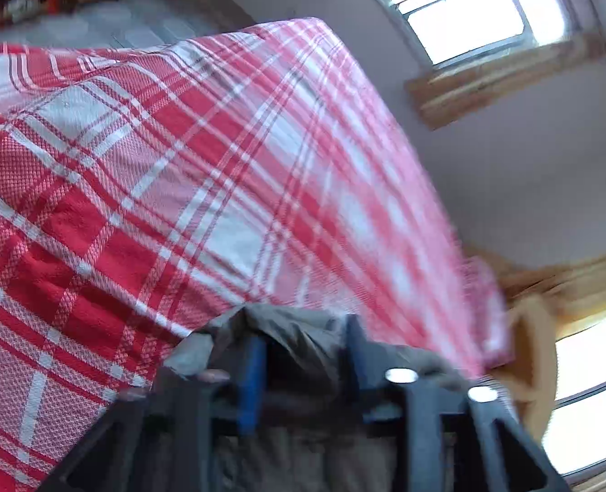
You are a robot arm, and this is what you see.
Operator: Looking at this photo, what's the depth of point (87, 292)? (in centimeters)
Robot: 10.5
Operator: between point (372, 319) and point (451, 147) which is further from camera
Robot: point (451, 147)
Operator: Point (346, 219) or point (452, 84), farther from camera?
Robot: point (452, 84)
